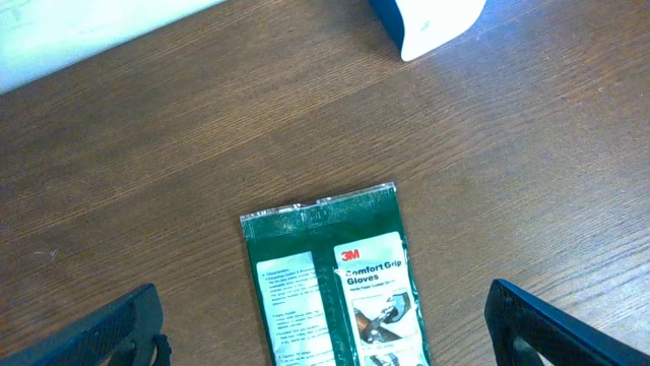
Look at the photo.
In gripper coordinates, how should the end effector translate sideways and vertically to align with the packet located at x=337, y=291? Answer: 10 mm right, then 137 mm down
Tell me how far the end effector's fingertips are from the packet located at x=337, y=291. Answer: approx 199 mm
